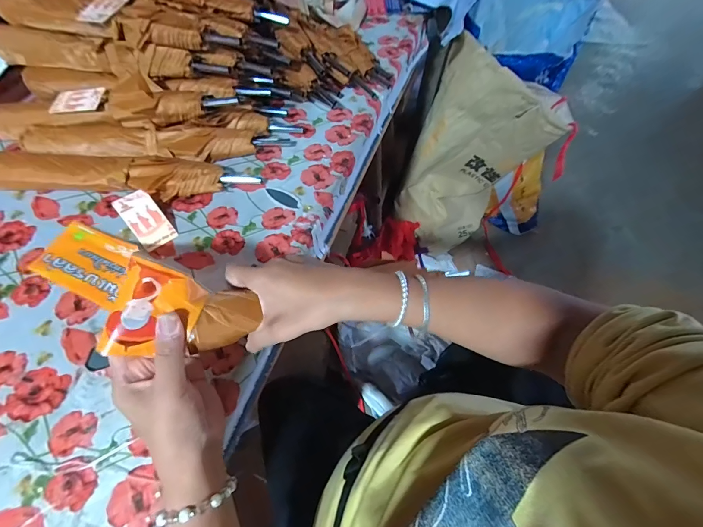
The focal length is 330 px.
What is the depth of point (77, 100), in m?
0.445
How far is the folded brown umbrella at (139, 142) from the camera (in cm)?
47.0
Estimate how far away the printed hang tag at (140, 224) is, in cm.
41.1
